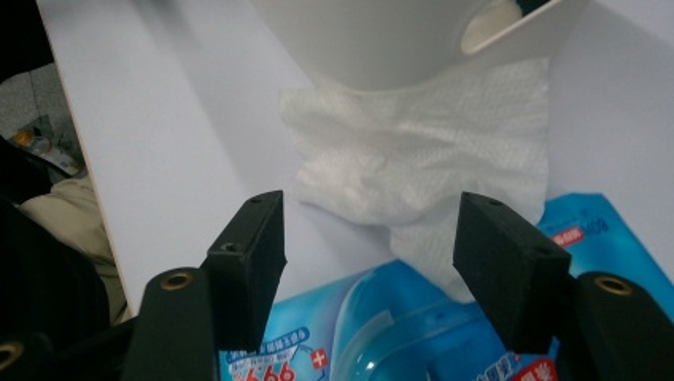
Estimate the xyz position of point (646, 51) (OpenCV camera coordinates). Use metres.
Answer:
(0.230, -0.104, 0.256)

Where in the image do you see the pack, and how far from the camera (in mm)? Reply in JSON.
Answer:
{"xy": [350, 334], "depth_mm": 144}

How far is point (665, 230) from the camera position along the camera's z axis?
20.2 centimetres

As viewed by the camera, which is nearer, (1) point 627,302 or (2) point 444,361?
(1) point 627,302

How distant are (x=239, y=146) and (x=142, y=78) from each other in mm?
144

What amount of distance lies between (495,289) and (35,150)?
55.07 inches

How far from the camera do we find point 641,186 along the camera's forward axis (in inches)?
8.46

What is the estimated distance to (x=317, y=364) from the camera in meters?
0.143

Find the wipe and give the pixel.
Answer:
[422,150]

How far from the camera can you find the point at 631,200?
0.696 ft

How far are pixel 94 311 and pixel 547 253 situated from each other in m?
0.418

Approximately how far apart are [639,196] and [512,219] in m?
0.195

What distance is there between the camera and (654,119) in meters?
0.232

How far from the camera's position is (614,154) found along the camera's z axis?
22.6 cm

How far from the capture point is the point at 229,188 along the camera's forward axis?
262mm

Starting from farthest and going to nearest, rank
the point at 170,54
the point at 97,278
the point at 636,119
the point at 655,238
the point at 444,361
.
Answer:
1. the point at 97,278
2. the point at 170,54
3. the point at 636,119
4. the point at 655,238
5. the point at 444,361

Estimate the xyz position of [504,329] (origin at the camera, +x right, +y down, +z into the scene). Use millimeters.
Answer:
(37, 31, 76)

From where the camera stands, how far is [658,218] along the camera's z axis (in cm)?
20.5
